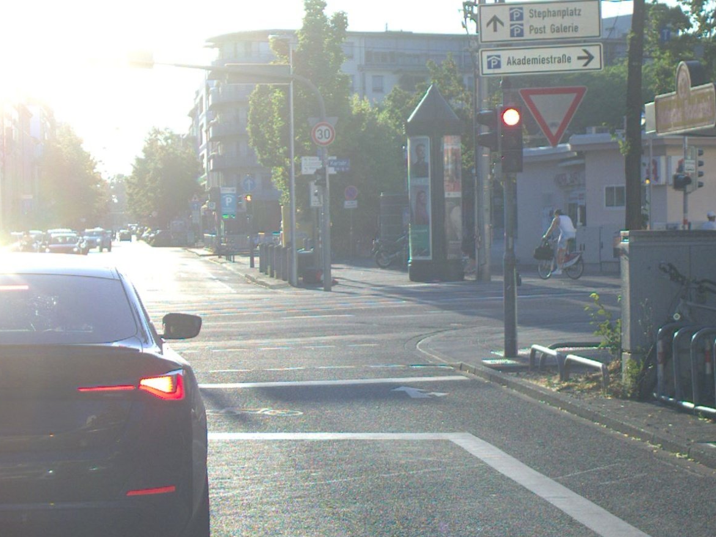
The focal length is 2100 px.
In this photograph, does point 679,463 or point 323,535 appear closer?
point 323,535

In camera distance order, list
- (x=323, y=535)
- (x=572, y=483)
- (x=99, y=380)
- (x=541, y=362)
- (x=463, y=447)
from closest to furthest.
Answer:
(x=99, y=380)
(x=323, y=535)
(x=572, y=483)
(x=463, y=447)
(x=541, y=362)

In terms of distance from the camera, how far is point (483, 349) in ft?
90.3

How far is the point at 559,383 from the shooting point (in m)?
21.4

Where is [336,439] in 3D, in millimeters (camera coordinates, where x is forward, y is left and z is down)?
(15851, 160, 1285)

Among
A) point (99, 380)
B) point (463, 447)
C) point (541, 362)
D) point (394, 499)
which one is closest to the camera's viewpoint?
point (99, 380)

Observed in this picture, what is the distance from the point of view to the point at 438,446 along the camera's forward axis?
1551cm

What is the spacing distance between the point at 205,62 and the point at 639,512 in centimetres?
4114

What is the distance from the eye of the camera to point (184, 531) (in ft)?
27.8

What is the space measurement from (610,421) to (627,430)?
0.71 metres

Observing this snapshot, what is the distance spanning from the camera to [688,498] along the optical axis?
494 inches

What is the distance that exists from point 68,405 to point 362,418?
30.5 feet

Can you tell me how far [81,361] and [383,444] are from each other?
7.43 meters

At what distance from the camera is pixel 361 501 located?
1220 centimetres

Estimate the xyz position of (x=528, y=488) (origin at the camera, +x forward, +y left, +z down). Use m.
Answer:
(12.97, -1.05, 1.35)

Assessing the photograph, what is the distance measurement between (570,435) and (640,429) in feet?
2.31

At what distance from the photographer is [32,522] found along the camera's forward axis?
27.2ft

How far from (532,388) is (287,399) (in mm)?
3028

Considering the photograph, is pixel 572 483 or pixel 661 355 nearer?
pixel 572 483

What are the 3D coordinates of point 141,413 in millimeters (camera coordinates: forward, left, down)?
(8556, 886, 590)

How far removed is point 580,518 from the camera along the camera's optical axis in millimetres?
11487

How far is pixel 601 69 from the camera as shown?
1007 inches

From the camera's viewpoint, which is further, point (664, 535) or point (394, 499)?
point (394, 499)
